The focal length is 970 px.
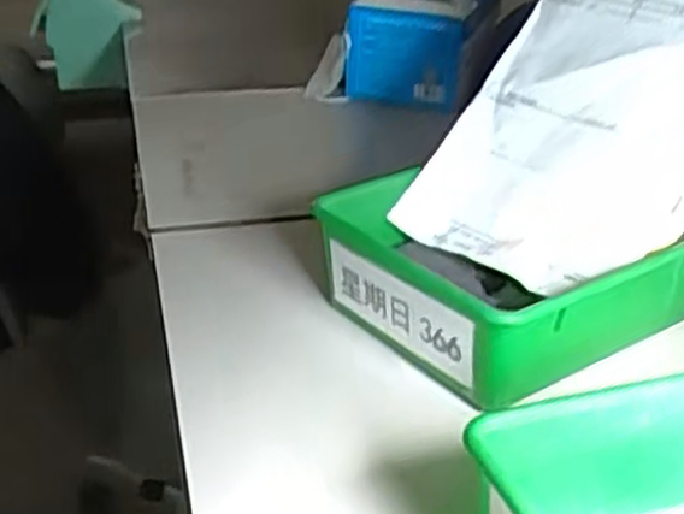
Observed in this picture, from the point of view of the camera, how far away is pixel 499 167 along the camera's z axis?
55.7 centimetres

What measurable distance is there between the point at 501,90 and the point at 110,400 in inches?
32.07

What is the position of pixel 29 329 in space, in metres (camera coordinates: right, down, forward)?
(-0.422, 0.097, 1.287)

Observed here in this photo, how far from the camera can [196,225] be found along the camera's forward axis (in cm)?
63.8

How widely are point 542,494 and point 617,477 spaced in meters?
0.033

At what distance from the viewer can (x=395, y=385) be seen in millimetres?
467

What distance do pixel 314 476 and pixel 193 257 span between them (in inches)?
8.86

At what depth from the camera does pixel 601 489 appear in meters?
0.389

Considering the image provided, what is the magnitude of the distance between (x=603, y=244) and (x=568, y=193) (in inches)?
1.40

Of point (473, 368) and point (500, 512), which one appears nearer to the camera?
point (500, 512)

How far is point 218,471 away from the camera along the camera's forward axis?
0.497 metres

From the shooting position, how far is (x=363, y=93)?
84.8 centimetres

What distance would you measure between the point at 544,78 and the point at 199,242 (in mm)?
243

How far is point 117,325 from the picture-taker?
48.94 inches

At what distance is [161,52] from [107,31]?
6.1 centimetres

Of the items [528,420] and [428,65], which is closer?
[528,420]

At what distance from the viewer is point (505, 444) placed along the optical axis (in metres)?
0.364

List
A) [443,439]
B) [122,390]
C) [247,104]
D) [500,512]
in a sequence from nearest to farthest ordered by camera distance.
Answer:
[500,512] < [443,439] < [247,104] < [122,390]

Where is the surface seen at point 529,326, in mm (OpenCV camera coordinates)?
(85, 32, 440)

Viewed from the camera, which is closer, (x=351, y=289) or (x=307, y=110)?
(x=351, y=289)

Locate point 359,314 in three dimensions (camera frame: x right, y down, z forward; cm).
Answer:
(1.0, 3.2, 53.3)

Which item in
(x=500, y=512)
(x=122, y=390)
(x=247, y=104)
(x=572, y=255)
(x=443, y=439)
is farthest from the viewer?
(x=122, y=390)

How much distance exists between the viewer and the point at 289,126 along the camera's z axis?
824 millimetres
